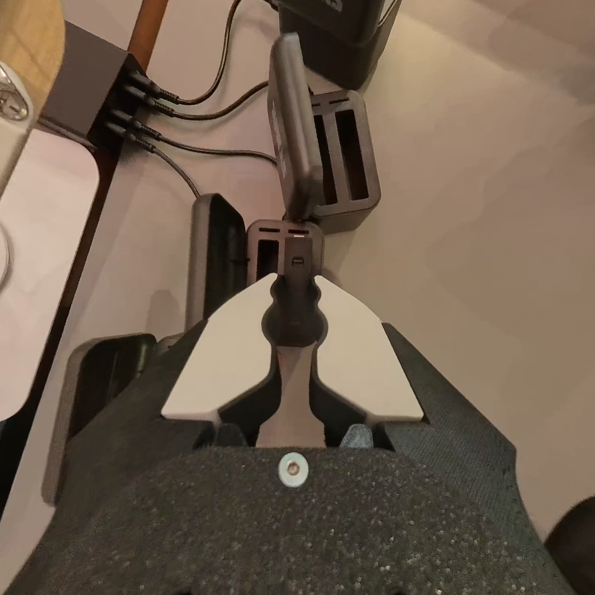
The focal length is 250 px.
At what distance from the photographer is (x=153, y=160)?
200 millimetres

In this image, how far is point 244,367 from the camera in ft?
0.25

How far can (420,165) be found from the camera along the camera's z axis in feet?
0.66

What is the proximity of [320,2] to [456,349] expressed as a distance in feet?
0.80

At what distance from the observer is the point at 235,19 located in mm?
202

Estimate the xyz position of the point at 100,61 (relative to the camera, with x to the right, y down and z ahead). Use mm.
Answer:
(-137, -164, 173)

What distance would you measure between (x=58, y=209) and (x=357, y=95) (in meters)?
0.23

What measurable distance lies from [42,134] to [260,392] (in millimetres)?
272

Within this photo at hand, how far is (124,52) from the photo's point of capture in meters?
0.17

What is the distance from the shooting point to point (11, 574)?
7.51 inches

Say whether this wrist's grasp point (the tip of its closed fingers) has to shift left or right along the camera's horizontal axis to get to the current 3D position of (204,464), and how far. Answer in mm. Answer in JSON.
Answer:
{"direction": "left", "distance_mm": 17}

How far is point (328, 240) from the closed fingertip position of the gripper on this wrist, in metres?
0.07

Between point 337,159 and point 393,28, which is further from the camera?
point 393,28

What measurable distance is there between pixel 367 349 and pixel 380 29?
0.667ft

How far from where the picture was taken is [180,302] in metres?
0.20

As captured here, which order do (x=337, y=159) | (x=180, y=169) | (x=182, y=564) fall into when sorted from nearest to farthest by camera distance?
(x=182, y=564) → (x=337, y=159) → (x=180, y=169)

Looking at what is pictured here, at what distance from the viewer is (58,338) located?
0.650 ft

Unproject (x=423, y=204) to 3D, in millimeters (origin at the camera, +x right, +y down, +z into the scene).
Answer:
(102, -75, 201)

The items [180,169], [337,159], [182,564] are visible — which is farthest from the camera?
[180,169]

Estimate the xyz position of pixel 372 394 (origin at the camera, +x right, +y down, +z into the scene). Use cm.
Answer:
(2.1, 2.7, 6.8)

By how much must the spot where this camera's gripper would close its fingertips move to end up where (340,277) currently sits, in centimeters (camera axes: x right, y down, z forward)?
(3.5, -0.6, 5.6)

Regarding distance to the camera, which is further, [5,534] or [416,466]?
[5,534]

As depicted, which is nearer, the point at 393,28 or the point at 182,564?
the point at 182,564

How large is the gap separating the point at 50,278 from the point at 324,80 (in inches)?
10.54

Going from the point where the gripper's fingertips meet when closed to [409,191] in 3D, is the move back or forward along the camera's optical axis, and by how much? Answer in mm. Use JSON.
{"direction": "forward", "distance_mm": 58}

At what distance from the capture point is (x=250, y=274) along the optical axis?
15.1 centimetres
